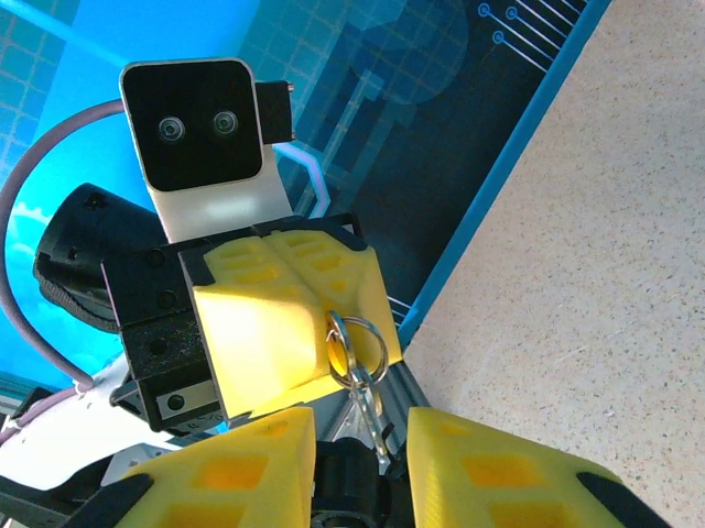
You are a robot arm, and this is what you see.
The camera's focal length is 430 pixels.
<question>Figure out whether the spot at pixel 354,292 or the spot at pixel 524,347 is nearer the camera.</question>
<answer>spot at pixel 354,292</answer>
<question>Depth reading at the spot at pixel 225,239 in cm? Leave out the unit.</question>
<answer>15.7</answer>
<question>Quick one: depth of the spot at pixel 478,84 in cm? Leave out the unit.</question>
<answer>61.6</answer>
